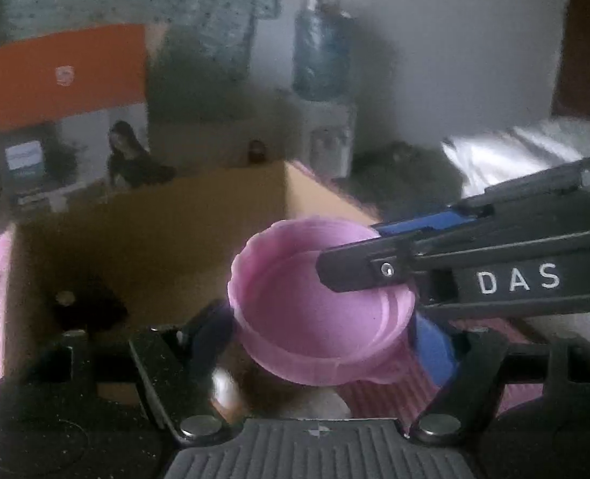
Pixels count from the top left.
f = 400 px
Tell me how far into the scene point (140, 6) sits, measured from the camera. Reply in plain English.
It's about 1.29 metres away.
Seen from the camera, which is farther off, point (154, 115) or point (559, 69)? Reply in plain English.
Point (559, 69).
Point (482, 85) closer than 1 metre to the lens? (Y/N)
N.
In terms of depth, which comes first from the camera: point (281, 28) or point (4, 282)? Reply in plain English.
Point (4, 282) is nearer the lens.
please estimate depth for point (393, 450)
Reply in plain English.
0.06 metres, roughly.
